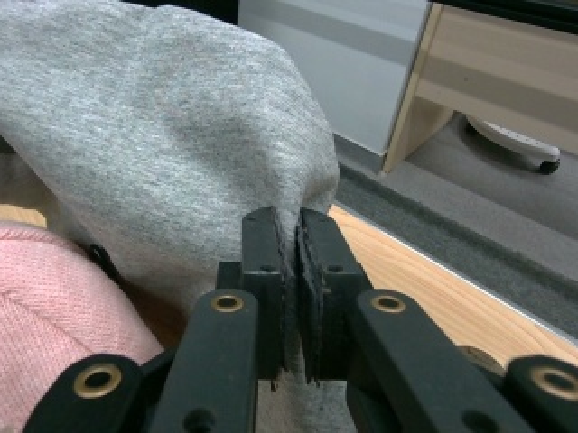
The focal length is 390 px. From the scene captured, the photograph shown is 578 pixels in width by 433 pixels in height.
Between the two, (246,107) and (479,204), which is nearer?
(246,107)

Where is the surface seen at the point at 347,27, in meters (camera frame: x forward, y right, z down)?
(1.325, 0.192, -0.629)

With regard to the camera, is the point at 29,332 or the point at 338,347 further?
the point at 29,332

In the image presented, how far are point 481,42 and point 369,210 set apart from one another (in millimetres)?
580

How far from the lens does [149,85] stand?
124mm

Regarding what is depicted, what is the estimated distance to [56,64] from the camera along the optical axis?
12.3cm

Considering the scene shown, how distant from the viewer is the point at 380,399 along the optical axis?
6.6 cm

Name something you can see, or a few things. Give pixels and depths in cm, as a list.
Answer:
- fabric [139, 136]: 11.8 cm

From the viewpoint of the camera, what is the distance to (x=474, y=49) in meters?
1.161

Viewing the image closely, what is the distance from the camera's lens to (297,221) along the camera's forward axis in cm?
10.9

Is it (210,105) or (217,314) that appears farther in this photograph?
(210,105)

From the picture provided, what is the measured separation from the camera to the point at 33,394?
0.115 m

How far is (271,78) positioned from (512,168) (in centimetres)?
173.5

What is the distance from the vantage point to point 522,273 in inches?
47.82

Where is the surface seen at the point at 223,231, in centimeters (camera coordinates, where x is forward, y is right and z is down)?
(11.2, -1.9, 0.4)

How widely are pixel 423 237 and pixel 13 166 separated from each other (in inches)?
49.31

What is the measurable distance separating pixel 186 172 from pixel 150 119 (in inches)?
0.86

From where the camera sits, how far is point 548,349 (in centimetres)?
34.8
